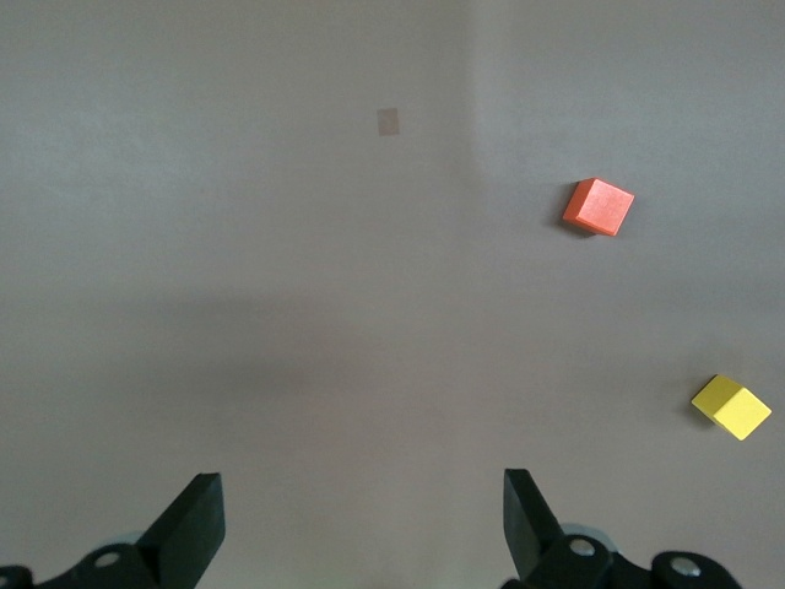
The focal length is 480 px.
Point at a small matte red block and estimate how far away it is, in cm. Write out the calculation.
Pixel: (597, 207)
Endpoints: (573, 194), (623, 219)
Size in the image = √((623 − 573)² + (219 − 194)²) = 56 px
Actual size ≈ 6.1 cm
Depth = focal length × actual size / size in the image = 480 × 6.1 / 56 = 52.3 cm
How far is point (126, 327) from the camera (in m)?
0.594
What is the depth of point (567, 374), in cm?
59.7
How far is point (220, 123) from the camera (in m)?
0.547
